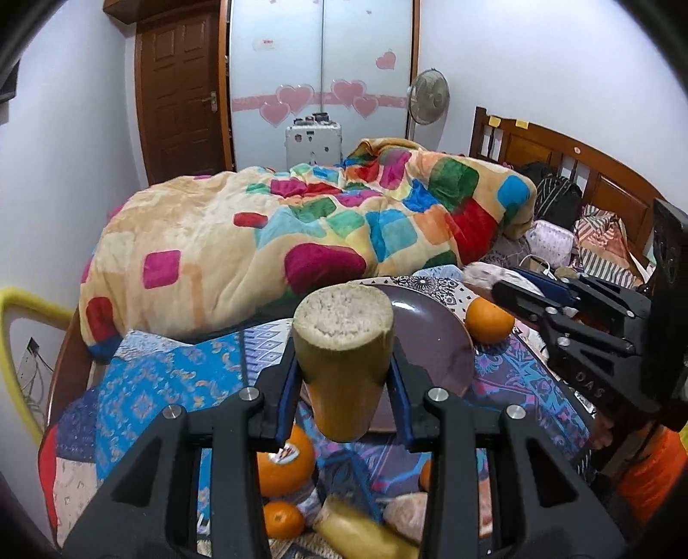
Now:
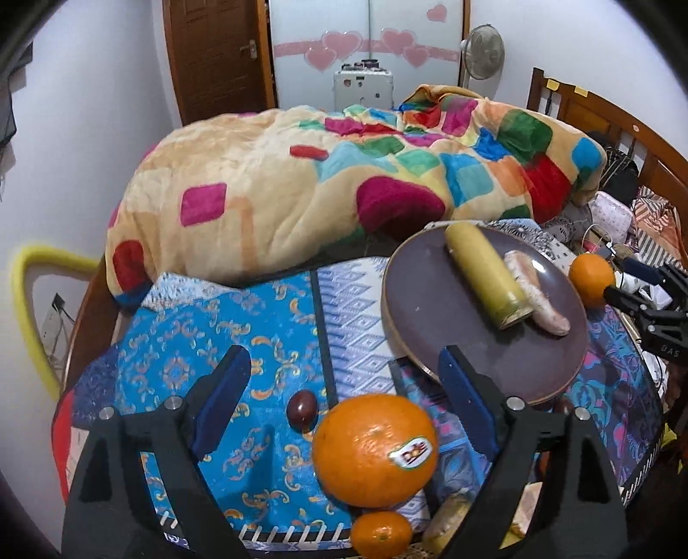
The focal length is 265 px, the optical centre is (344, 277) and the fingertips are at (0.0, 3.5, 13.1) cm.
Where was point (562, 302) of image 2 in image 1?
[444, 345]
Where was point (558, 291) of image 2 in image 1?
[442, 336]
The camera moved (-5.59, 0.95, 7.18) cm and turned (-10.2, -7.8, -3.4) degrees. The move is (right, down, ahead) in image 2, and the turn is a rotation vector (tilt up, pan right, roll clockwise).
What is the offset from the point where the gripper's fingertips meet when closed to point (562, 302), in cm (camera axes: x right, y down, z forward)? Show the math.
Match in image 1: (444, 345)
Lens distortion: too large to triangulate
Estimated depth ≈ 18.8 cm
Right of the camera ≈ 20.7 cm
Down from the camera ≈ 2.4 cm
Offset = (right, down, depth) - fingertips = (20.7, 2.4, 18.8) - (0.0, 3.5, 13.1) = (20.7, -1.1, 5.7) cm
Would the fingertips close on that exact spot? no
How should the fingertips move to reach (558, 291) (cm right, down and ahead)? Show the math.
Match in image 1: (442, 336)
Lens distortion: too large to triangulate
Estimated depth ≈ 19.7 cm
Right of the camera ≈ 21.0 cm
Down from the camera ≈ 1.4 cm
Offset = (right, down, depth) - fingertips = (21.0, 1.4, 19.7) - (0.0, 3.5, 13.1) = (21.0, -2.1, 6.6) cm
Would the fingertips close on that exact spot? no
